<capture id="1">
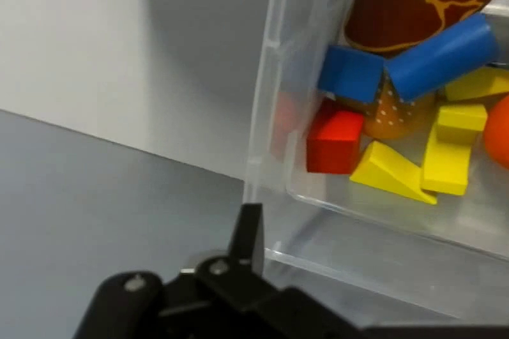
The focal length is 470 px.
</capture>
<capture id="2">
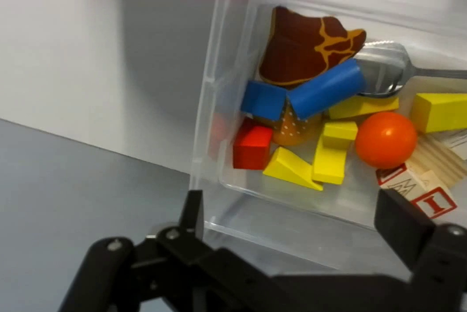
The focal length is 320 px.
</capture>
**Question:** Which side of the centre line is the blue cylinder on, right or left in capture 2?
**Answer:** Right

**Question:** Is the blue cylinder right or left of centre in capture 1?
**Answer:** Right

